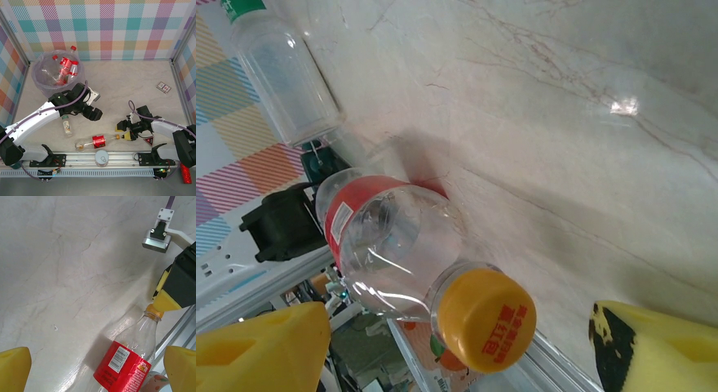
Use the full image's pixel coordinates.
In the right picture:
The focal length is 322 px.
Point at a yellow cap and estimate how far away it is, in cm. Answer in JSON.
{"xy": [484, 320], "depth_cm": 9.3}
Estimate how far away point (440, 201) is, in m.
0.173
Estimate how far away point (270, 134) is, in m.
0.668
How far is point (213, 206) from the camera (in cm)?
65.5
